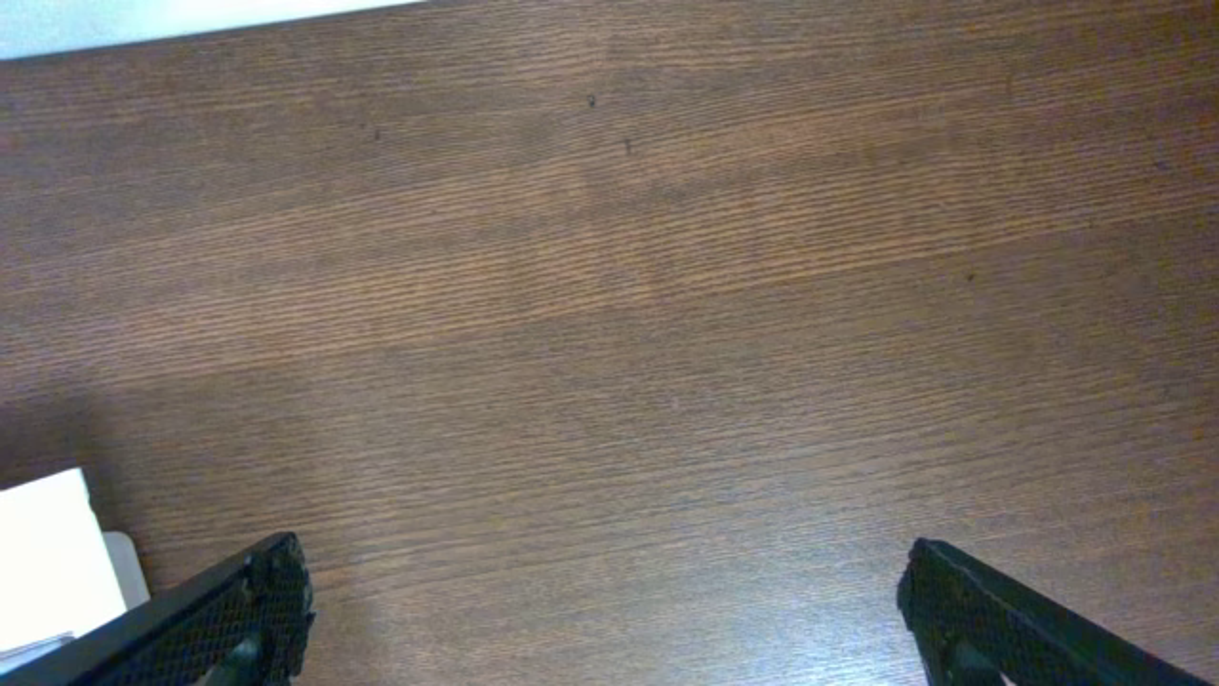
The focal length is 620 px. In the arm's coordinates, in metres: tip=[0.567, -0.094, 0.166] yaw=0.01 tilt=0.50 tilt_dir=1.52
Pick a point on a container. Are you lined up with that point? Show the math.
Container: at (46, 544)
Going straight down, the gripper lands at: (590, 451)
Offset right in the image ≈ -0.197 m
Offset up in the image ≈ -0.031 m
Image right, in the arm's axes = (cos(yaw), sin(yaw)) = (cos(0.01), sin(0.01)) = (1.000, 0.010)
Image up, in the arm's axes = (-sin(yaw), cos(yaw)) = (-0.010, 1.000)
Move = offset right × image right + offset up × image up = -0.197 × (1.000, 0.010) + (-0.031) × (-0.010, 1.000) = (-0.197, -0.033) m
Goal = tip + move = (0.567, -0.094) + (-0.197, -0.033) = (0.370, -0.127) m
Length of the move = √((-0.197)² + (-0.033)²) = 0.200 m
Lined up (within 0.02 m)? 0.200 ≥ 0.02, so no
